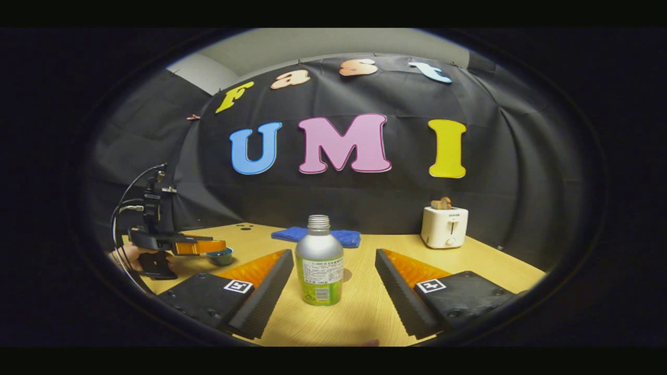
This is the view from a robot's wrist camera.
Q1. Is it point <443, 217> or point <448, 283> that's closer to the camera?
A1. Point <448, 283>

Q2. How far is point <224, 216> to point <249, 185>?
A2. Around 11.1 inches

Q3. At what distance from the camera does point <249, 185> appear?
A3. Around 27.8 inches

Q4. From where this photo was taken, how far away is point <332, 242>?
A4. Around 7.6 inches

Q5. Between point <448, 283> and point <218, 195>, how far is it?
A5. Around 37.1 inches

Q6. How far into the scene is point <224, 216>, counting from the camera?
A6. Around 28.7 inches

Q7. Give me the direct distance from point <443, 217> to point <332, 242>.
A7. Around 15.7 inches

